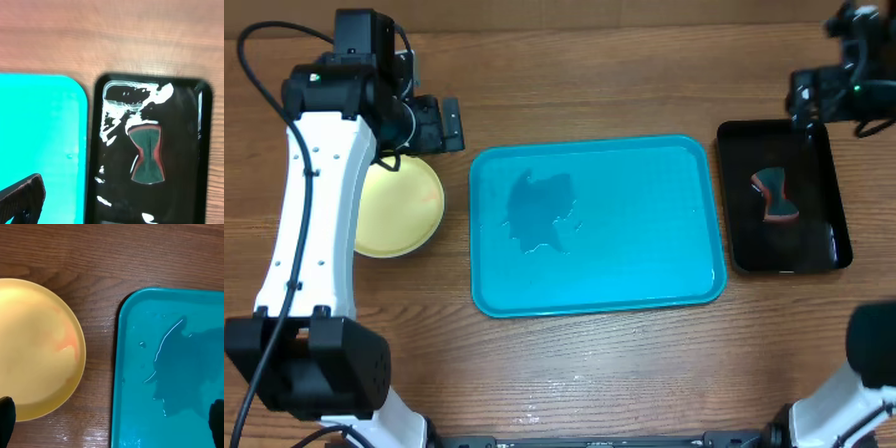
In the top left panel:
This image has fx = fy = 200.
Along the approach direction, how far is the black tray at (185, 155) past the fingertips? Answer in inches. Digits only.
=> 8.1
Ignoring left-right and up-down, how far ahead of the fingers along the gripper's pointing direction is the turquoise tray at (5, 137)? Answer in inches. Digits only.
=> 8.9
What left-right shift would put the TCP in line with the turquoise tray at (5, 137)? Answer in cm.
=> left by 23.7
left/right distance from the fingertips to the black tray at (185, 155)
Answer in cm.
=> right by 7.4
